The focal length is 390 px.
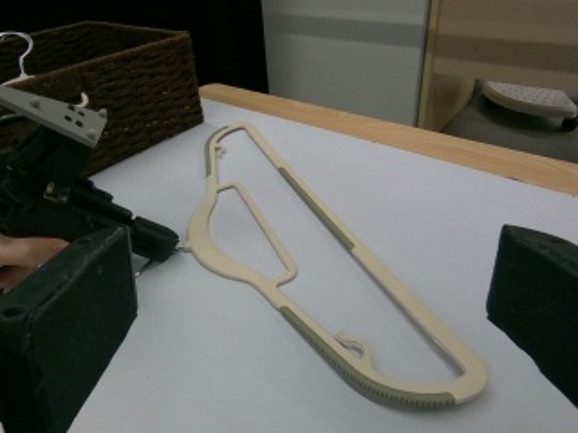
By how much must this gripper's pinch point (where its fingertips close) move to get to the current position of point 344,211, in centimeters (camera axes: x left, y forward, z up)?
(-4.5, 24.9, 1.1)

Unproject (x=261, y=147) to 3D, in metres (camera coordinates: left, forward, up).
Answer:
(0.034, 0.471, 0.083)

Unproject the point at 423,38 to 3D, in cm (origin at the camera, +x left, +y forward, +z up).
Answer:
(-46.1, 135.7, 61.1)

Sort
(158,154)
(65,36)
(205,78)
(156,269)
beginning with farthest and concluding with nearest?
(205,78) → (65,36) → (158,154) → (156,269)

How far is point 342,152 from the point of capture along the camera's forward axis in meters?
0.45

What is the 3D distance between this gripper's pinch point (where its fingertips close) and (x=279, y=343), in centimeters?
16.5

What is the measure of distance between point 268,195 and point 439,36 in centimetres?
124.5

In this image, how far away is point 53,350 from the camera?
6.2cm

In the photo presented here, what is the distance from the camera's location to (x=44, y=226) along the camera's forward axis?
0.26 metres

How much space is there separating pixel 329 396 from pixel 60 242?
0.21 metres

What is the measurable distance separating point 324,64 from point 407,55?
0.32 metres

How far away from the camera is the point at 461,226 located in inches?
13.11

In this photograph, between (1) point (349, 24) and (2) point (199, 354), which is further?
(1) point (349, 24)

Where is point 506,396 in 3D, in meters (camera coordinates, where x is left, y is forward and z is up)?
(-0.120, 0.219, -0.099)

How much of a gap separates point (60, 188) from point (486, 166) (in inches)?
16.24

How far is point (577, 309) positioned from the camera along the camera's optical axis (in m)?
0.07

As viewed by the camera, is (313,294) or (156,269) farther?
(156,269)

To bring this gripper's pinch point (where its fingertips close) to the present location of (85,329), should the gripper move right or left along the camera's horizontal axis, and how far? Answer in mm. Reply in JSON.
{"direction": "left", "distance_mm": 42}

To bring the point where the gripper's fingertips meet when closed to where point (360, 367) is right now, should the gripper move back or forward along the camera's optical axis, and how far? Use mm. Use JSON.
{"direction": "forward", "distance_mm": 126}

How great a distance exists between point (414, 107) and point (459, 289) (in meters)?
1.36

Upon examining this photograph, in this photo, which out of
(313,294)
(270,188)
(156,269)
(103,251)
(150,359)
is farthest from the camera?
(270,188)

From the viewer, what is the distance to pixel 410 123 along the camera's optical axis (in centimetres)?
155.3

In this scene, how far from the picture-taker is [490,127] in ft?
5.61

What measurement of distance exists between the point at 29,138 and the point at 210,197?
170 millimetres

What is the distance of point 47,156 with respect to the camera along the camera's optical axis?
0.829ft

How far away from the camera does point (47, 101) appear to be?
24.8 cm
